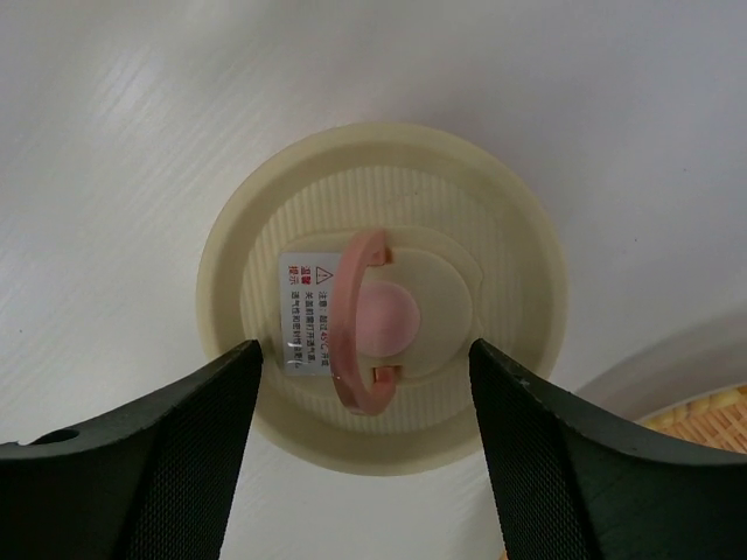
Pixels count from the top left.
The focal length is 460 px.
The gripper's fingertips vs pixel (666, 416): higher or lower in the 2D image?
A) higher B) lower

A

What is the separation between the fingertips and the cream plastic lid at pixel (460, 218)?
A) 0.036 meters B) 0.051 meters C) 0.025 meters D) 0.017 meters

B

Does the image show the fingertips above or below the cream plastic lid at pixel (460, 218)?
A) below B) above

A

